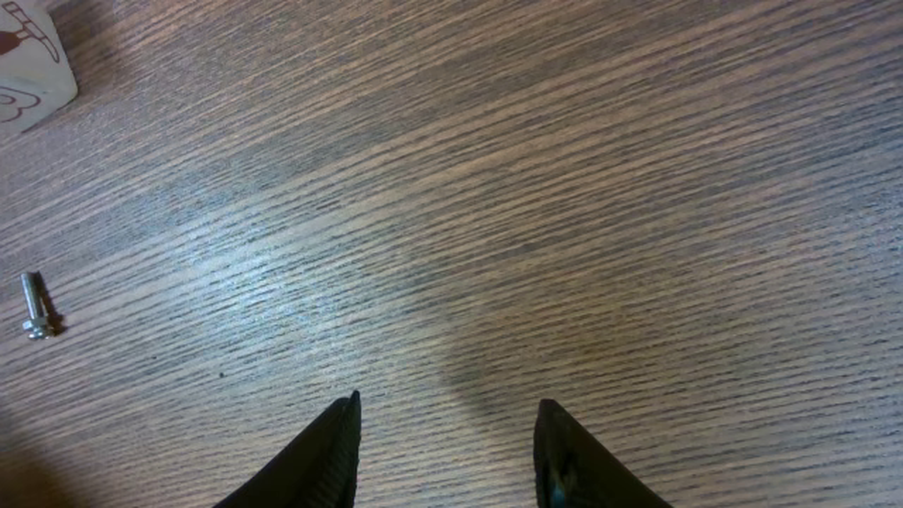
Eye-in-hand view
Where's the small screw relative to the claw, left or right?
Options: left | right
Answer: left
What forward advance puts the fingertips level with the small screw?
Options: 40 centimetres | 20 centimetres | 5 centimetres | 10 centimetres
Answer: 5 centimetres
